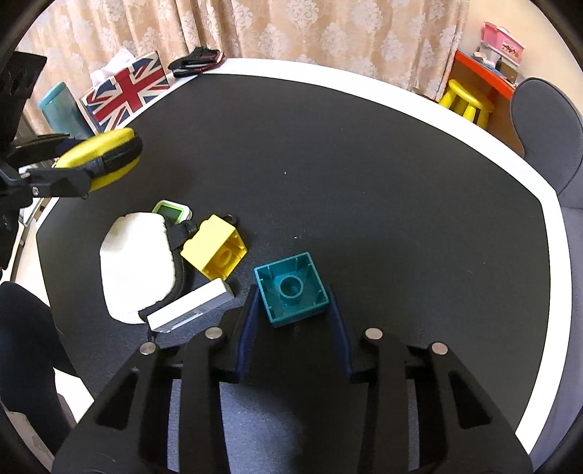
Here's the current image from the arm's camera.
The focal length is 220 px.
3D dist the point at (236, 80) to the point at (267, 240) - 31 centimetres
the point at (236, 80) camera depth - 30 centimetres
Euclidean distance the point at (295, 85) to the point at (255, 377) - 34 centimetres
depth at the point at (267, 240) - 15 centimetres
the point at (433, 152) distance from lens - 19 centimetres
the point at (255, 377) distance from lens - 11 centimetres
